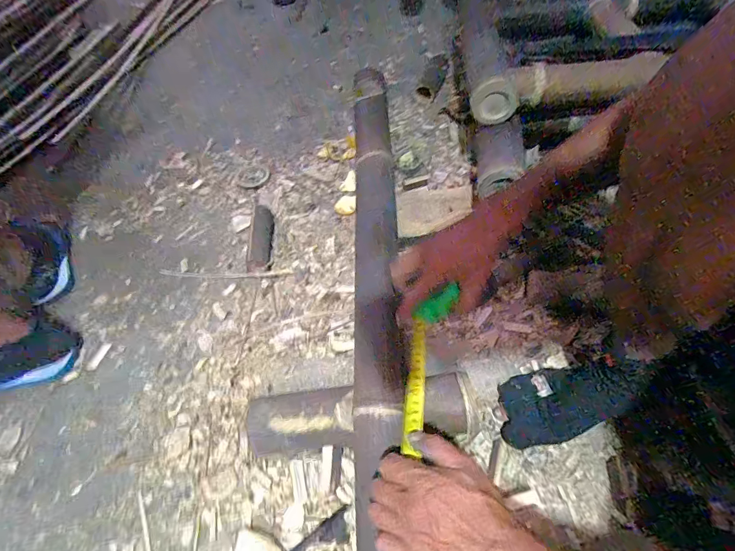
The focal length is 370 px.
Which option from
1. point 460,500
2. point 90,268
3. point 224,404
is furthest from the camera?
point 90,268

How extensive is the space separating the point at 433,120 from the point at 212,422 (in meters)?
0.757

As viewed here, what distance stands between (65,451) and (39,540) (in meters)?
0.106

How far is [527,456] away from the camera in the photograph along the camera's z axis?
49.6 centimetres

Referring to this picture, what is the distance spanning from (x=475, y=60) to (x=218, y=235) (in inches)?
27.73

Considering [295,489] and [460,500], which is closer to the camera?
[460,500]

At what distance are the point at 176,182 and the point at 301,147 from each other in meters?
0.283

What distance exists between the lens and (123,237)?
2.518 ft

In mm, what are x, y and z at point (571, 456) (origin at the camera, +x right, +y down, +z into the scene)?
(272, 242, 495)

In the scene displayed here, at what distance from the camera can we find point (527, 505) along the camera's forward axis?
18.44 inches

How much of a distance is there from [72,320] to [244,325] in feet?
1.063

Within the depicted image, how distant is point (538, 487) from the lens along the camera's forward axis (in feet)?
1.571

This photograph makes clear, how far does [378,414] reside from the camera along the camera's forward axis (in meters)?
0.447

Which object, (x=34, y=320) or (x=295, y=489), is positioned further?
(x=34, y=320)

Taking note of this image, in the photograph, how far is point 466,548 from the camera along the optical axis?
315 mm

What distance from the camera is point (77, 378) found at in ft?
1.936

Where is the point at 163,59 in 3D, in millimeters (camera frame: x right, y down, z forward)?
(-461, -487, 836)

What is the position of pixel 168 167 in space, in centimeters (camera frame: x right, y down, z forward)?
(-44.1, -24.0, 82.2)

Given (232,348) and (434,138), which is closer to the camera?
(232,348)

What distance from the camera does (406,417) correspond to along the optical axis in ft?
1.383

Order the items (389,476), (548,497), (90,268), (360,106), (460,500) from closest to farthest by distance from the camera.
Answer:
(460,500)
(389,476)
(548,497)
(90,268)
(360,106)

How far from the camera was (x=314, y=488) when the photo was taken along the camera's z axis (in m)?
0.486

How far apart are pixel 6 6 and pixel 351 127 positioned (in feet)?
1.942
